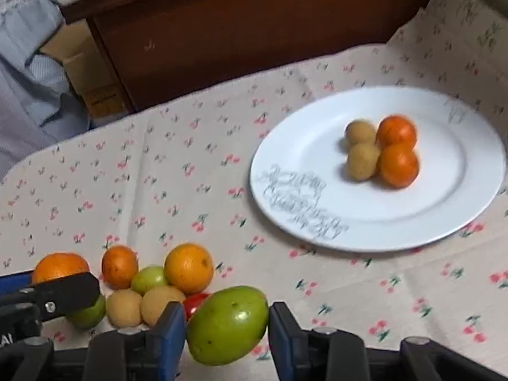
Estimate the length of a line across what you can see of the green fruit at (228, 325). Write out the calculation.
Actual size: about 2.4 cm
Opposite edges: (217, 292), (239, 358)
Apparent size = sqrt((239 - 217)^2 + (358 - 292)^2) = 70 px
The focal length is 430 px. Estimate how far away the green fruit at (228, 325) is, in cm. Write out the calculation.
Distance = focal length * actual size / apparent size = 430 * 2.4 / 70 = 14.7 cm
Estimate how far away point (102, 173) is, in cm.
45.1
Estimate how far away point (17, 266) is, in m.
0.378
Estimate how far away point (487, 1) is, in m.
0.321
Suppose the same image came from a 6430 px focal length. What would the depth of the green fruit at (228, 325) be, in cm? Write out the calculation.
Distance = focal length * actual size / apparent size = 6430 * 2.4 / 70 = 220.5 cm
